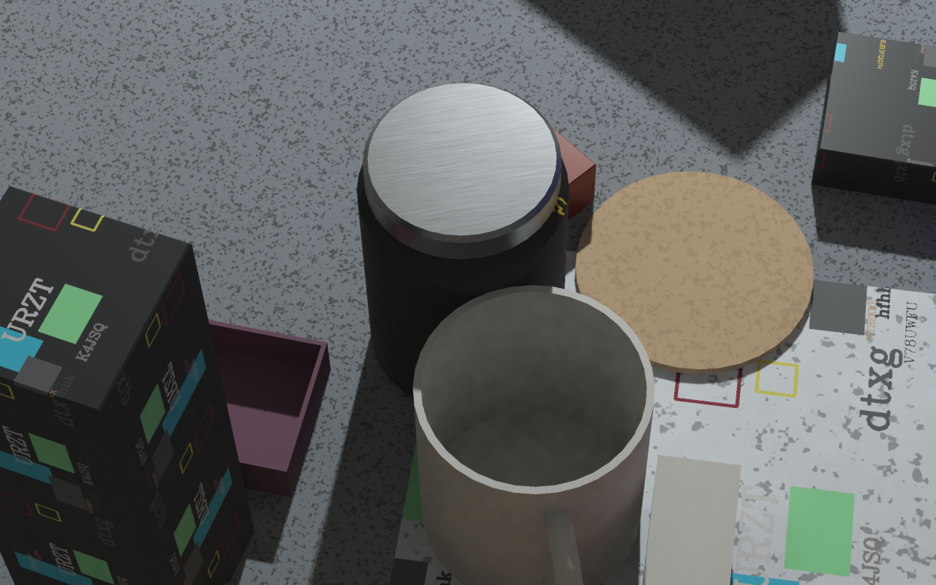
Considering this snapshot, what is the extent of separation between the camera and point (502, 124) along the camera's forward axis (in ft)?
2.734

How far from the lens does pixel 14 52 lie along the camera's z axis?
102.5 centimetres

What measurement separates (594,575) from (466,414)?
0.287 feet

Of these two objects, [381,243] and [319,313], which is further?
[319,313]

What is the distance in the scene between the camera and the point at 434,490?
0.825 m

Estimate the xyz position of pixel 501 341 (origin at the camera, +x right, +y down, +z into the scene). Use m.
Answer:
(0.013, 0.019, 0.857)

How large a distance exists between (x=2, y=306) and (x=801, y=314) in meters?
0.379

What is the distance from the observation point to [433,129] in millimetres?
833

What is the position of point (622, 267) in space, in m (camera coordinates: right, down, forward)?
(0.068, -0.011, 0.947)

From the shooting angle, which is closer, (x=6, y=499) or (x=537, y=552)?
(x=6, y=499)

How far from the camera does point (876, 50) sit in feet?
3.226

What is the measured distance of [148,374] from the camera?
27.78 inches

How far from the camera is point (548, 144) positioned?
82.8cm

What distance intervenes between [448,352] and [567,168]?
144 millimetres

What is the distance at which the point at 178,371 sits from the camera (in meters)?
0.733

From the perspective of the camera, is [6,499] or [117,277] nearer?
[117,277]

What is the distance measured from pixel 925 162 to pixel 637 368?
20.5cm

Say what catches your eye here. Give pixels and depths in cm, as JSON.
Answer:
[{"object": "jar", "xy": [455, 211], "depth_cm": 81.1}]
